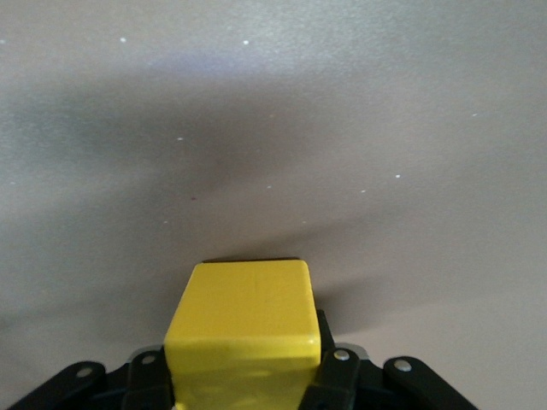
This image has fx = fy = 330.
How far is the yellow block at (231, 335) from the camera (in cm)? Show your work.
True span ≈ 5.1 cm
Edge pixels: (167, 335), (319, 335)
Span in the image = 319 - 167 = 152 px
Depth = focal length · true span / span in the image = 330 · 5.1 / 152 = 11.1 cm
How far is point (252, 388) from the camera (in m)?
0.113
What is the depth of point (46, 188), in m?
0.132
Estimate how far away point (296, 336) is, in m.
0.109
